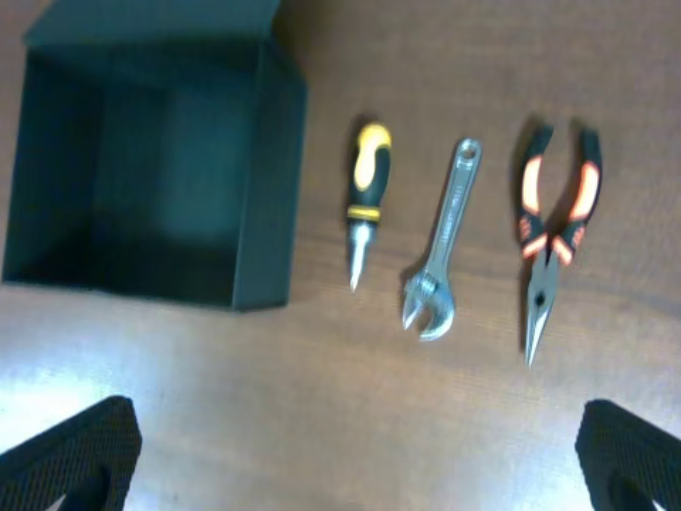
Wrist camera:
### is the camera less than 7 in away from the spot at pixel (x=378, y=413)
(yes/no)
No.

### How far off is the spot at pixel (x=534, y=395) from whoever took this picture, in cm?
Around 32.1 cm.

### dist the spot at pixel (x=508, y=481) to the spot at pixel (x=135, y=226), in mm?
Around 366 mm.

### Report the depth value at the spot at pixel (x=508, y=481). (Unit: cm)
Around 32.3 cm.

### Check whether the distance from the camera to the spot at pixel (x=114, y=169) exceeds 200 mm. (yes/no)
Yes.

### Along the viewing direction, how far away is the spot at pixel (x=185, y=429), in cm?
Around 39.2 cm.

